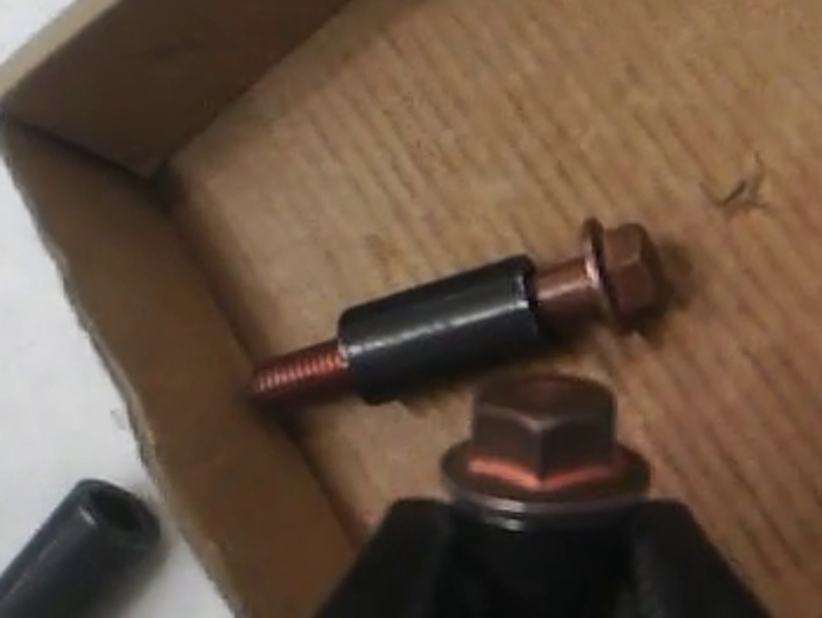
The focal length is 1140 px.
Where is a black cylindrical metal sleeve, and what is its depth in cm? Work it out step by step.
Position in the image: (102, 534)
Endpoints: (22, 550), (96, 615)
Span in pixels = sqrt((96 - 22)^2 + (615 - 550)^2) = 98 px
Actual span ≈ 1.8 cm
Distance = focal length * actual span / span in pixels = 1140 * 1.8 / 98 = 20.9 cm
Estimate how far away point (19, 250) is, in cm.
23.5
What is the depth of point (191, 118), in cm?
22.2
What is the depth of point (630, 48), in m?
0.207
